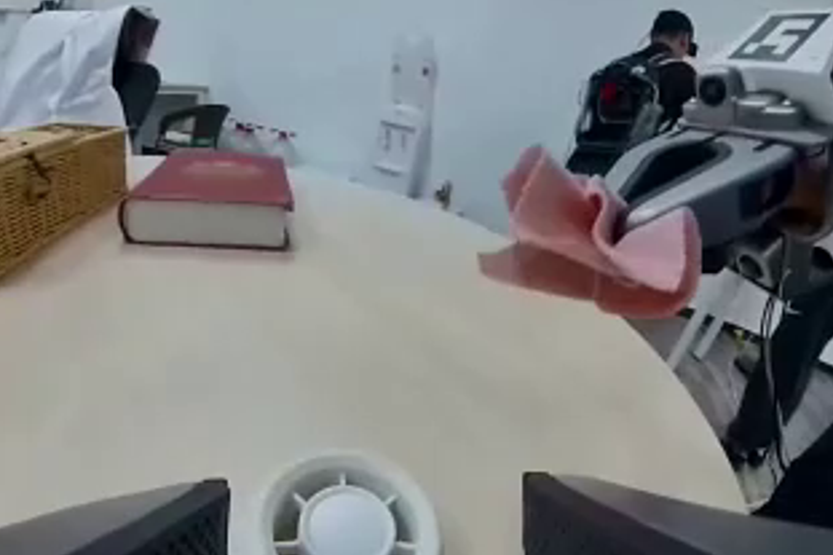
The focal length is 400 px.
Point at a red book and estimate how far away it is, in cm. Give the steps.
Position in the image: (204, 197)
Edge pixels: (127, 196), (293, 201)
Size in pixels = √((293 - 127)² + (201 - 196)²) = 166 px
Actual size ≈ 16.8 cm
Distance from the camera = focal length × actual size / size in pixels = 400 × 16.8 / 166 = 40.5 cm
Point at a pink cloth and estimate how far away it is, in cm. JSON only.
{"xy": [644, 274], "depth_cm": 12.5}
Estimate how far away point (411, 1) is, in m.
2.423
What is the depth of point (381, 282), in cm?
40.4
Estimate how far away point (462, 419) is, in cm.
25.0
